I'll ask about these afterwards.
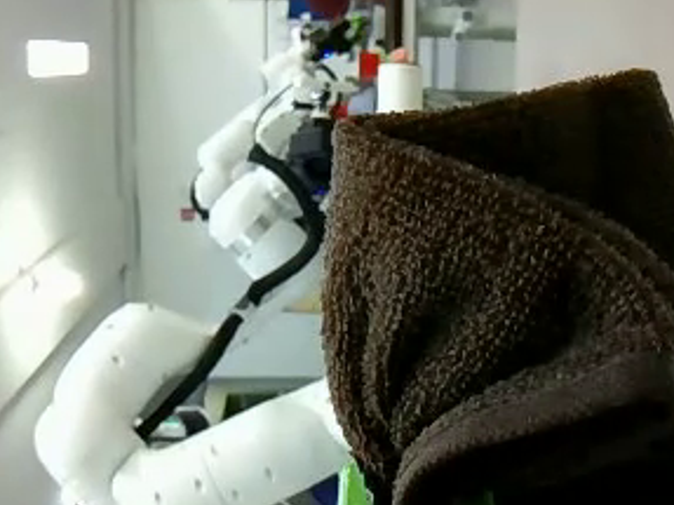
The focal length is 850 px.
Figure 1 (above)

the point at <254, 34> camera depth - 4.94 m
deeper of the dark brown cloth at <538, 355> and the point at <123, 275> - The point at <123, 275>
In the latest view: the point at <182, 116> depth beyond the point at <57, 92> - 0.85 m
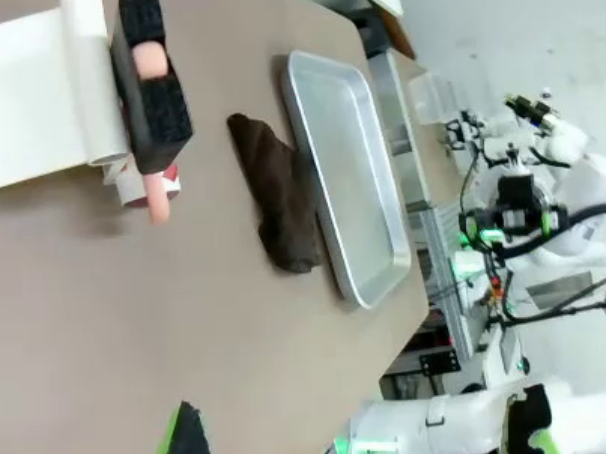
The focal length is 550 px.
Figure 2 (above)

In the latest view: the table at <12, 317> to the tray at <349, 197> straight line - 0.58 m
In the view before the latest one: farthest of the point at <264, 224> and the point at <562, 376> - The point at <264, 224>
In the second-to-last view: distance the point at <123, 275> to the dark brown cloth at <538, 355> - 5.18 m
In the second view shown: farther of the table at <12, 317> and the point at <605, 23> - The point at <605, 23>
